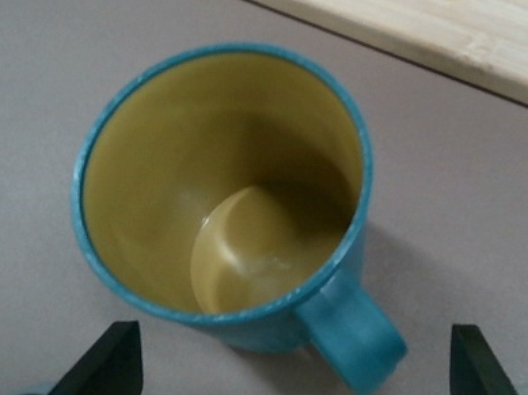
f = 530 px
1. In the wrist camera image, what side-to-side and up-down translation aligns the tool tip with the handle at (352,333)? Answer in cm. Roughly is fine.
2 cm to the right / 2 cm up
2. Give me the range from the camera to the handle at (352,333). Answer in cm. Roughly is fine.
approximately 13 cm
